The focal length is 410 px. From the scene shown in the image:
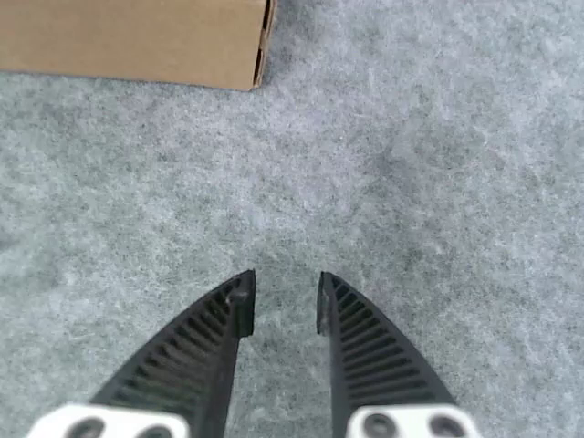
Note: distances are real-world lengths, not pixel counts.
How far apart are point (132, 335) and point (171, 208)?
0.05 meters

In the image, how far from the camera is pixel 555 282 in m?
0.17

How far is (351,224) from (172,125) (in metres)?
0.08

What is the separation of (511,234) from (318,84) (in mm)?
100

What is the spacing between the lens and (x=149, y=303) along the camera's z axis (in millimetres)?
143

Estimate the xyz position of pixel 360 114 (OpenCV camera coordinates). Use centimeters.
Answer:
(2.5, -4.3, 17.0)

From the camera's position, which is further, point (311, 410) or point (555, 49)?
point (555, 49)

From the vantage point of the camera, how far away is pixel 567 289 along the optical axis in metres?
0.17

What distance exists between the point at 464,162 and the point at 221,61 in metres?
0.11

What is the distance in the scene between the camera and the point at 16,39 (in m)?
0.13

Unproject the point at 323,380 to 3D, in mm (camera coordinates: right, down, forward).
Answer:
(8, 56, 143)

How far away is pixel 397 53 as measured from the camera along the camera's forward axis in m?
0.18

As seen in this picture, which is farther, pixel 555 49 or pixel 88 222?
pixel 555 49

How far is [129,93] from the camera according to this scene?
6.19 inches

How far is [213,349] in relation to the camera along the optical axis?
0.10 meters

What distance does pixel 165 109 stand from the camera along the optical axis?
0.16 meters

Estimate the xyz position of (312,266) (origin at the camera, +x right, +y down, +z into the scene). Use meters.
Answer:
(0.005, 0.018, 0.153)

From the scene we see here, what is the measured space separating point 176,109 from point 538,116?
15.6cm

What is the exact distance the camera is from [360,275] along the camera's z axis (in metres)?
0.15

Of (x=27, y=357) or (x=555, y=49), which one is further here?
(x=555, y=49)

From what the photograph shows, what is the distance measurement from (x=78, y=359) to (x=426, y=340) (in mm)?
122
